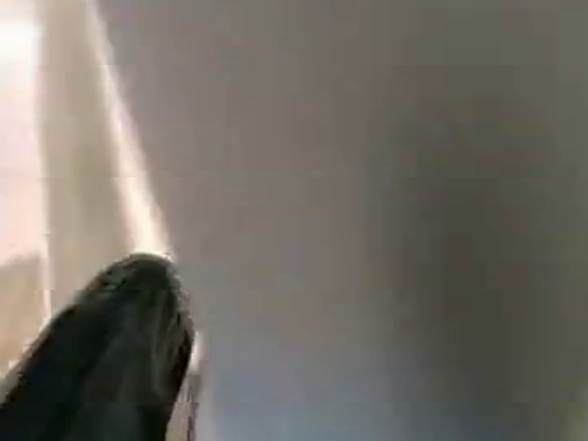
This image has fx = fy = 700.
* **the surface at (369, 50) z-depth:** 45 millimeters.
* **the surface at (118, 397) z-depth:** 69 millimeters.
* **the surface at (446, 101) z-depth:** 46 millimeters.
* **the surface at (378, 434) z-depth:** 66 millimeters.
